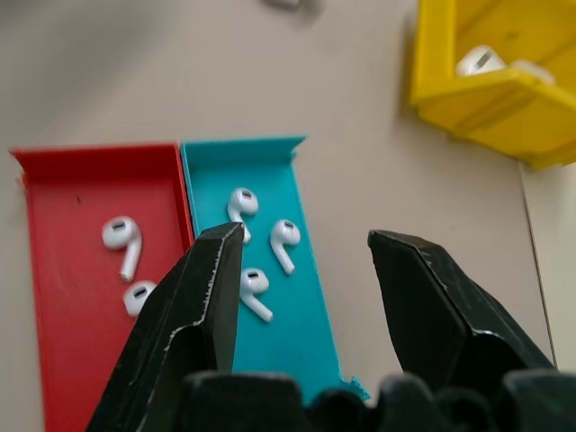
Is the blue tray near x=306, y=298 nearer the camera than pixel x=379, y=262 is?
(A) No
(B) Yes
(A)
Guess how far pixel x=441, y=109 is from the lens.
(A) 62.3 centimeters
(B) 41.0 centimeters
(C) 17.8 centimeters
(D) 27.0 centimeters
(D)
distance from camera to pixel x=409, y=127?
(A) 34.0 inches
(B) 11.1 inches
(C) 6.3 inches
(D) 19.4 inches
(B)
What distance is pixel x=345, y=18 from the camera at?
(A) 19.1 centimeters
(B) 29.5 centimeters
(B)
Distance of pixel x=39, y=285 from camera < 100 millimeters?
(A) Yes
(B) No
(B)
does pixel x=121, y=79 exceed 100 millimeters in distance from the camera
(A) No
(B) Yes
(B)
